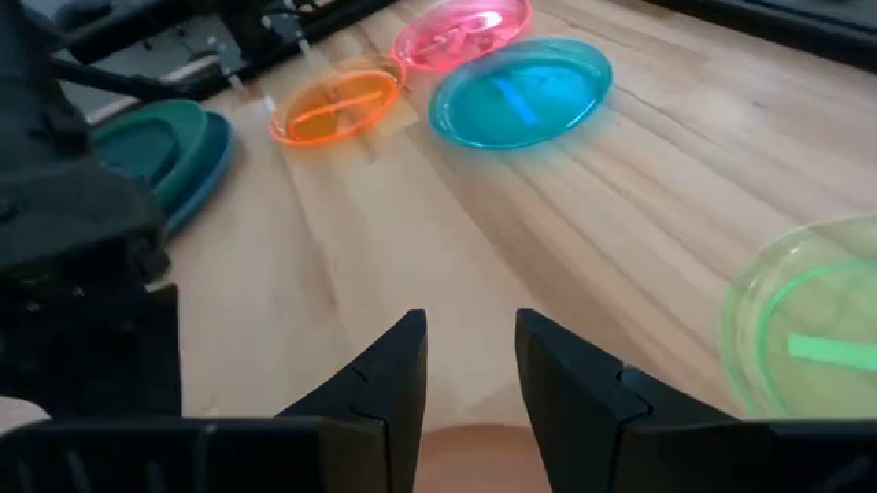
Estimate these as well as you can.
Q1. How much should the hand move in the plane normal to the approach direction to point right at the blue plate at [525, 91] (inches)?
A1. Right by 2.7 in / up by 1.9 in

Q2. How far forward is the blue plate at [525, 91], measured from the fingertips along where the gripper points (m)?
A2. 0.328 m

